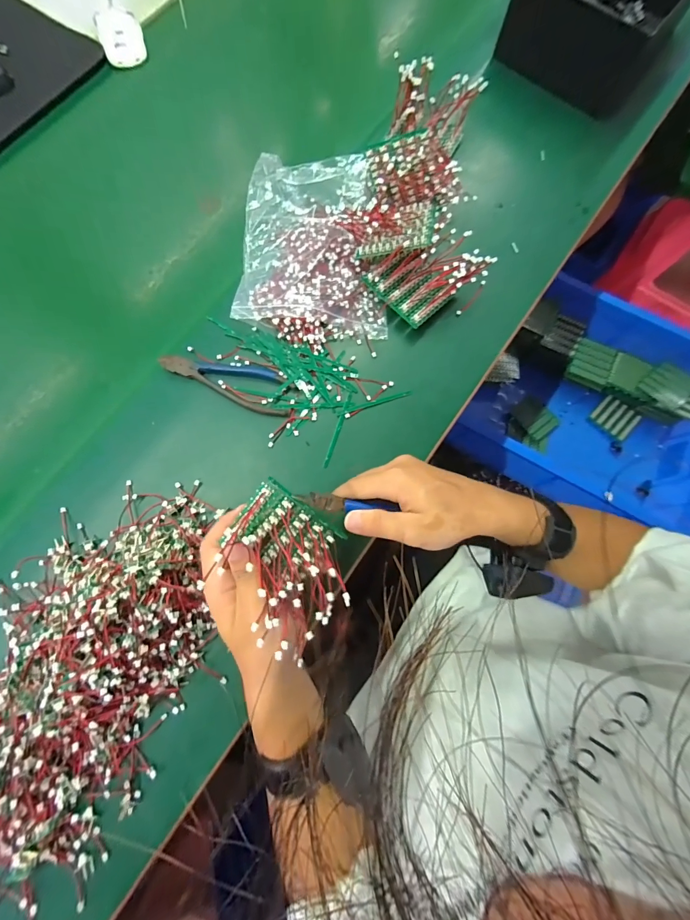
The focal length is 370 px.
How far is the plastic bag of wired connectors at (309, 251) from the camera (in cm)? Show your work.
Edge pixels: (358, 153), (359, 343)
Real size: about 22.2 cm
Size in the image = sqrt((359 - 358)^2 + (343 - 153)^2) = 190 px
Distance from the camera = focal length * real size / size in the image = 370 * 22.2 / 190 = 43.2 cm
